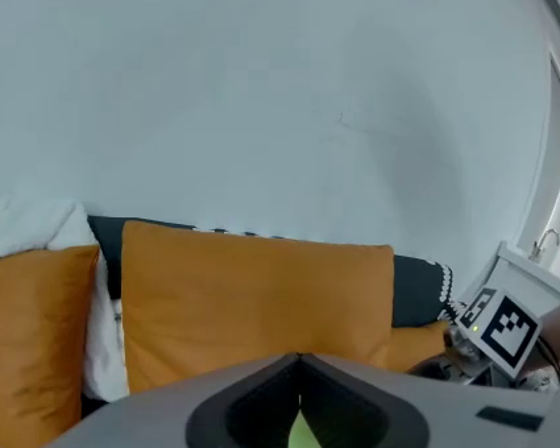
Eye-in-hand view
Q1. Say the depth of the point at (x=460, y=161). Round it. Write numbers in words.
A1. Forty-nine centimetres

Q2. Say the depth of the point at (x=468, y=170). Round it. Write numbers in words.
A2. Fifty centimetres

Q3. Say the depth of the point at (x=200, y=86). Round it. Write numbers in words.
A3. Thirty-six centimetres

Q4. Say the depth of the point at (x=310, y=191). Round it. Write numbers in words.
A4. Forty-five centimetres

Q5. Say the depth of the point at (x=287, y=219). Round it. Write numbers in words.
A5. Forty-six centimetres

